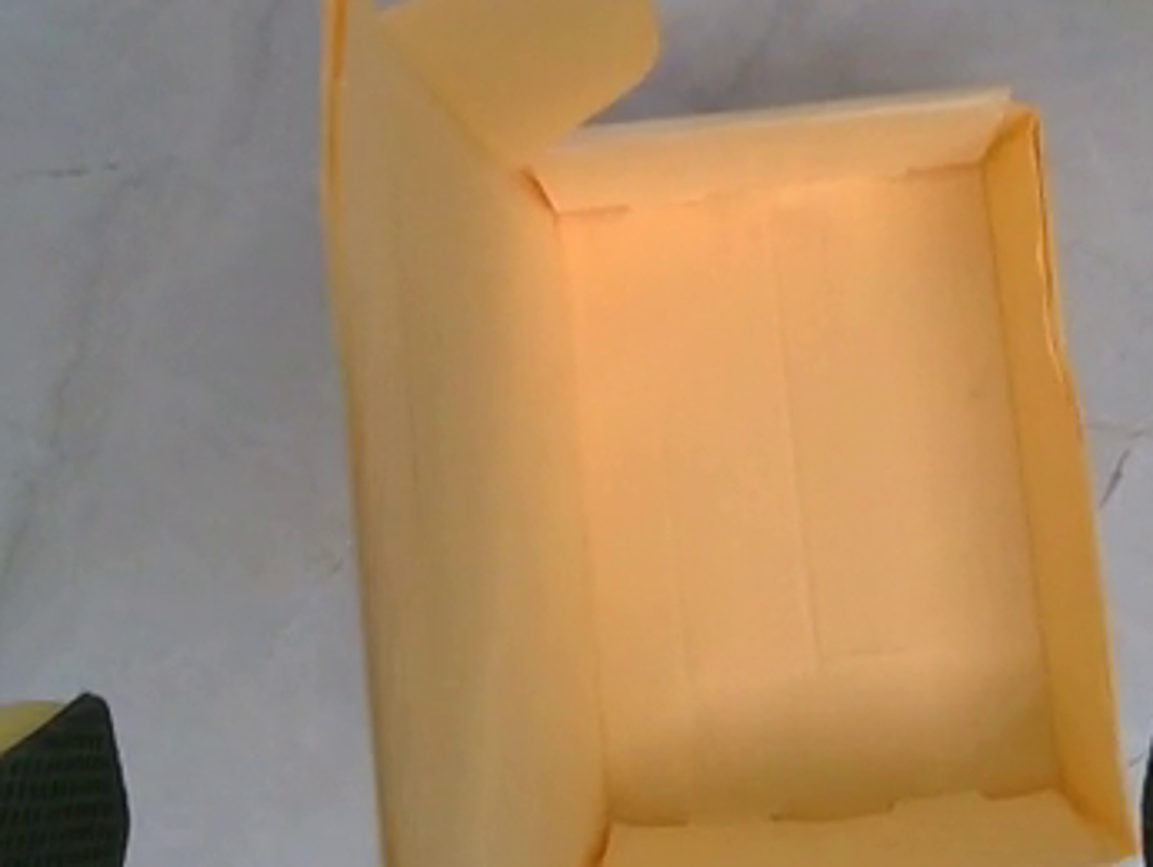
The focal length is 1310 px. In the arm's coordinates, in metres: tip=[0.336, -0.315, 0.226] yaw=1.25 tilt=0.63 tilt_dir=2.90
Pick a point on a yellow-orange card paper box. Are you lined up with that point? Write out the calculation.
Yellow-orange card paper box: pixel (724, 491)
Where the gripper would land if lowered vertically: (677, 593)
Offset right in the picture ~ 0.010 m
Offset up in the picture ~ 0.022 m
Picture right, in the arm's axes = (cos(yaw), sin(yaw)) = (cos(1.25), sin(1.25)) = (0.315, 0.949)
Picture up, in the arm's axes = (-sin(yaw), cos(yaw)) = (-0.949, 0.315)
Move = offset right * picture right + offset up * picture up = 0.010 * (0.315, 0.949) + 0.022 * (-0.949, 0.315) = (-0.018, 0.016) m
Target = tip + move = (0.336, -0.315) + (-0.018, 0.016) = (0.318, -0.299) m
Length of the move = sqrt((-0.018)**2 + 0.016**2) = 0.024 m
Lined up (within 0.02 m)? 0.024 >= 0.02, so no
